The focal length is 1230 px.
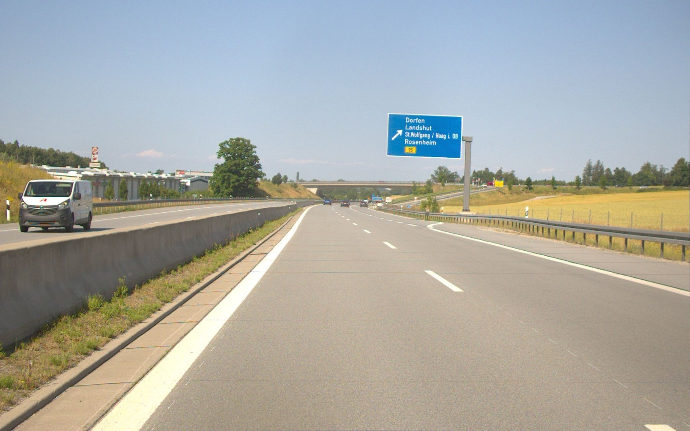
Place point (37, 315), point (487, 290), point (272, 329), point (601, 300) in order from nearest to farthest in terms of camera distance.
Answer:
point (37, 315) < point (272, 329) < point (601, 300) < point (487, 290)

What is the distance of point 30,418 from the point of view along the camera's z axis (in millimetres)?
8548

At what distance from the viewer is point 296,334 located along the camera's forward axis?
1373 cm

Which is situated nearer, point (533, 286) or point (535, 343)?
point (535, 343)

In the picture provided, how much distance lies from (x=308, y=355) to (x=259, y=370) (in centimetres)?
120

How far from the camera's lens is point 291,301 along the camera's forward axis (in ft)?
59.8

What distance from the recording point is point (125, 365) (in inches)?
450

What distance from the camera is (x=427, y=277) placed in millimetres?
23641

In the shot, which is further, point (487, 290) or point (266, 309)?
point (487, 290)

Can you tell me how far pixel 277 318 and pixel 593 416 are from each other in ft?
23.6

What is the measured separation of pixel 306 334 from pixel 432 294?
5.93 m

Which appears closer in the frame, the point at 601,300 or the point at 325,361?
the point at 325,361

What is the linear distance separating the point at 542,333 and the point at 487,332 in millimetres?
636

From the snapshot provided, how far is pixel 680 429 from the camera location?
8.30 m

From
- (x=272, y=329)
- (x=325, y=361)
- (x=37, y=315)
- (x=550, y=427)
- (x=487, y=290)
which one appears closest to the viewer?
(x=550, y=427)

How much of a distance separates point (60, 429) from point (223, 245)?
24218 millimetres

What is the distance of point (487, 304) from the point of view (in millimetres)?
17833

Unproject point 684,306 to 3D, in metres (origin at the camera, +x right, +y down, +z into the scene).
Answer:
(4.91, 1.36, 17.69)

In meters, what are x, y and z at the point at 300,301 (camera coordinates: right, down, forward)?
(-0.62, 1.32, 18.08)

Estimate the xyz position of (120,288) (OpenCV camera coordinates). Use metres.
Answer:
(-3.08, 1.06, 17.02)

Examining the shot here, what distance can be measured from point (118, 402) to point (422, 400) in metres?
2.30

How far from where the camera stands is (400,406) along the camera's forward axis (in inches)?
355

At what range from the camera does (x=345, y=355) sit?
1199 cm
